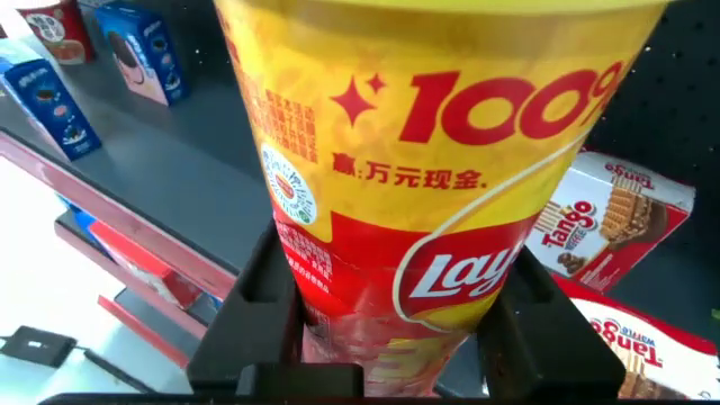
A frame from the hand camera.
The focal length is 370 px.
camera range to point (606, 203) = 0.339 metres.
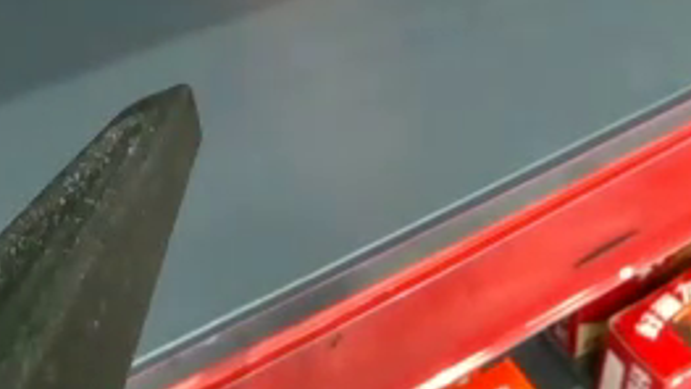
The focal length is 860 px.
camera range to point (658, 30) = 0.303 metres.
